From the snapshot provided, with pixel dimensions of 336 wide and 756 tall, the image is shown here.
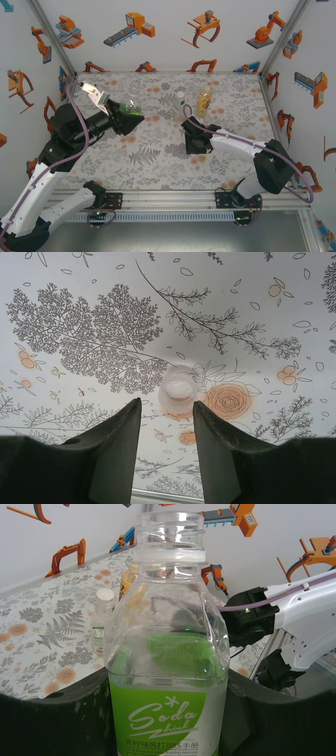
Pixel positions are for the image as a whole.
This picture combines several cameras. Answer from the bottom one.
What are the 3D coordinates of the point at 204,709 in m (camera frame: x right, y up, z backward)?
(0.016, -0.032, -0.083)

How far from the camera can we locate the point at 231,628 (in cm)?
35.9

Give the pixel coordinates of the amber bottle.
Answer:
[129,580]

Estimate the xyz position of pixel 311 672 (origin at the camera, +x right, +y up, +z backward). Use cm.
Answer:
(52.4, -15.1, -73.2)

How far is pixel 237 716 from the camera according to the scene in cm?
7.6

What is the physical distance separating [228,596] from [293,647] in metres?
0.453

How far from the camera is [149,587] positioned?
0.296 ft

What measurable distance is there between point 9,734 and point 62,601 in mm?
685

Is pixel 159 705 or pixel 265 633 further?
pixel 265 633

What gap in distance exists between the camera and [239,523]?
725mm

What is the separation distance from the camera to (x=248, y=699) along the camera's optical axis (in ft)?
0.230

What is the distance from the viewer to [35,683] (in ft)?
1.568

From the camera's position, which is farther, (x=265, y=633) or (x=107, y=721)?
(x=265, y=633)

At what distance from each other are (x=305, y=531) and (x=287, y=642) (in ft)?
1.287

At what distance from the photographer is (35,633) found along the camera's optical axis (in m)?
0.556

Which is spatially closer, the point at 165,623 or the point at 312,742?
the point at 312,742

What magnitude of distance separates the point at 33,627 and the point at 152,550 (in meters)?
0.601

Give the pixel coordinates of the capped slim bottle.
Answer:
(103,622)

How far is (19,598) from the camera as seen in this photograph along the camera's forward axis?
0.615 meters
